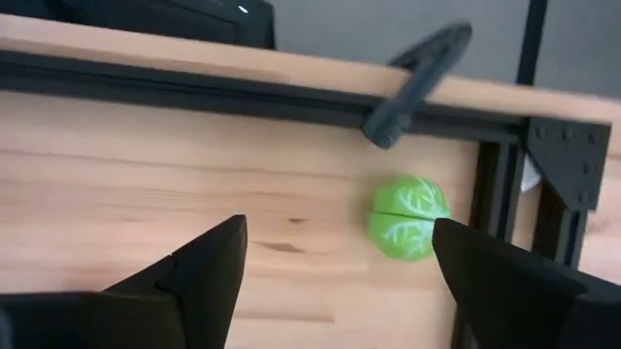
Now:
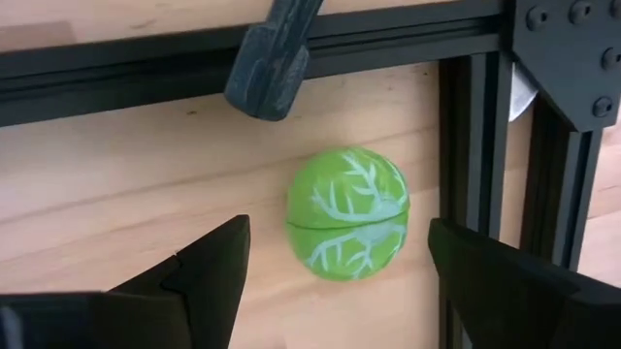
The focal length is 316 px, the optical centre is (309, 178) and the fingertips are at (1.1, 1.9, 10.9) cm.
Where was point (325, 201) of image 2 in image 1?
[404, 197]
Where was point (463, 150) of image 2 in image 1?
[488, 203]
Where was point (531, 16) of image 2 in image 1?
[539, 129]
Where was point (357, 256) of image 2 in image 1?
[416, 237]
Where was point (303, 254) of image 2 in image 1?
[381, 229]
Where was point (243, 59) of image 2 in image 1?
[379, 111]
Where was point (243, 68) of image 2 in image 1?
[378, 116]
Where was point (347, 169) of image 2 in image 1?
[420, 184]
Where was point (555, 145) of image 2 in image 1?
[551, 216]
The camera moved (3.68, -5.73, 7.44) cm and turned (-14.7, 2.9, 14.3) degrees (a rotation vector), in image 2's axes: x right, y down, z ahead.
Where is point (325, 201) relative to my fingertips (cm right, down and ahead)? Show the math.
Same point in image 1: (404, 197)
Lens distortion: small
Corrected for the turn = (404, 197) rotated by (14.7, -2.9, -14.3) degrees = (381, 94)
Parallax in y = 94 - 201 = -107 px
Pixels from centre = 94 - 178 = -84 px
Depth = (focal length * move down - pixels from centre * move ahead) / parallax = (316 * (-5.73) - (-84) * 7.44) / (-107) = (-1810.68 - (-624.96)) / (-107) = -1185.72 / (-107) = 11.1 cm
Right of the camera = (x - centre x) * depth / focal length = (325 - 309) * 11.1 / 316 = 0.6 cm
Down from the camera = (y - centre y) * depth / focal length = (201 - 178) * 11.1 / 316 = 0.8 cm
From the fingertips = (right, down, depth) - fingertips = (0.6, 0.8, 11.1) - (1.1, 1.9, 10.9) = (-0.5, -1.1, 0.2) cm
If I closed now, would that point be between the fingertips? yes
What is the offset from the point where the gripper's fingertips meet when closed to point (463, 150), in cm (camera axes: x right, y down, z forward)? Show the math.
Same point in image 1: (488, 203)
Lens distortion: small
Corrected for the turn = (488, 203) rotated by (14.7, -2.9, -14.3) degrees = (463, 79)
Parallax in y = 79 - 150 = -71 px
Pixels from centre = 79 - 178 = -99 px
Depth = (focal length * move down - pixels from centre * move ahead) / parallax = (316 * (-5.73) - (-99) * 7.44) / (-71) = (-1810.68 - (-736.56)) / (-71) = -1074.12 / (-71) = 15.1 cm
Right of the camera = (x - centre x) * depth / focal length = (463 - 309) * 15.1 / 316 = 7.4 cm
Down from the camera = (y - centre y) * depth / focal length = (150 - 178) * 15.1 / 316 = -1.3 cm
From the fingertips = (right, down, depth) - fingertips = (7.4, -1.3, 15.1) - (1.1, 1.9, 10.9) = (6.3, -3.2, 4.2) cm
If I closed now, would that point be between the fingertips? no
